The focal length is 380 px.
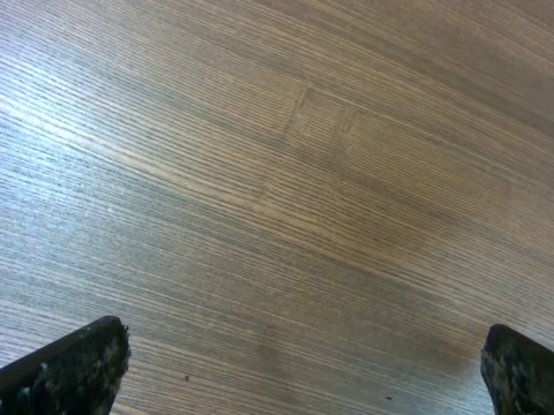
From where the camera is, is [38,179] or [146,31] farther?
[146,31]

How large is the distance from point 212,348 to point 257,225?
0.077 metres

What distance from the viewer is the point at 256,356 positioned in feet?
0.736

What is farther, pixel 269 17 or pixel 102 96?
pixel 269 17

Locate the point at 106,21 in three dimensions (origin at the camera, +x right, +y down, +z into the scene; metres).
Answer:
(-0.106, -0.117, 0.243)

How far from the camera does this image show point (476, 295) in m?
0.249

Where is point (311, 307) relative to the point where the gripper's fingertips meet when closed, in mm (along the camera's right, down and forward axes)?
(14, 28, 138)

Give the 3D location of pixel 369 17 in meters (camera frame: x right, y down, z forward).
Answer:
(0.069, -0.141, 0.272)

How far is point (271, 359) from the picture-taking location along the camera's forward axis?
225mm

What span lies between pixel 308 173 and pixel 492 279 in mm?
152

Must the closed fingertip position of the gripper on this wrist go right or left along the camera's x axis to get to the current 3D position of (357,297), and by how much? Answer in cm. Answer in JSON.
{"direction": "right", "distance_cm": 4.4}

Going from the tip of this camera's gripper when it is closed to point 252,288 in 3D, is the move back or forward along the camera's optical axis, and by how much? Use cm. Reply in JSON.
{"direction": "forward", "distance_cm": 13.5}

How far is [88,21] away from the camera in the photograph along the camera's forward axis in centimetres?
24.1

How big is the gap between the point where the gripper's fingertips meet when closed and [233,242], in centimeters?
14.2

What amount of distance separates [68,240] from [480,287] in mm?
265

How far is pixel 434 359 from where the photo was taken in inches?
9.39

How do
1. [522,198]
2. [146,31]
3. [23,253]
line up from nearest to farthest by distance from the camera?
[23,253], [146,31], [522,198]

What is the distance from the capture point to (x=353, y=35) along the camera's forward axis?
0.877 feet

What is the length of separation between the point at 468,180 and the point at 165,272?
0.709ft

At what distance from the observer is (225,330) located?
224 mm

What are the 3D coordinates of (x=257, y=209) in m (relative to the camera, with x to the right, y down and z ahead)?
(-0.011, 0.001, 0.238)

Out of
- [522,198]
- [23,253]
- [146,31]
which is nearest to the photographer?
[23,253]

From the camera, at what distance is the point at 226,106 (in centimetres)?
24.5

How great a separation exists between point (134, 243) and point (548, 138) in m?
0.314

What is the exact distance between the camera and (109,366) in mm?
91
